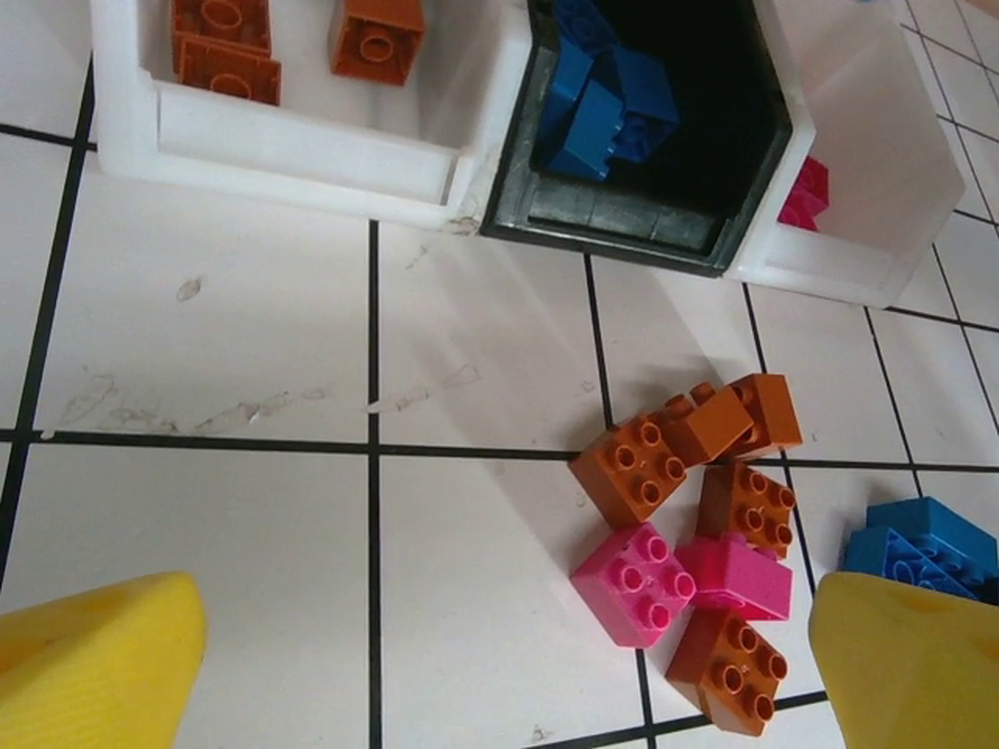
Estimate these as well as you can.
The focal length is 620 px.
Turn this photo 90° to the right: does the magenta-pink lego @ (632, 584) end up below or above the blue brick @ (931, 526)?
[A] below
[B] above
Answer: B
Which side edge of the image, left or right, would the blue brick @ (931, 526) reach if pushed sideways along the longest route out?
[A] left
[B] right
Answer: A
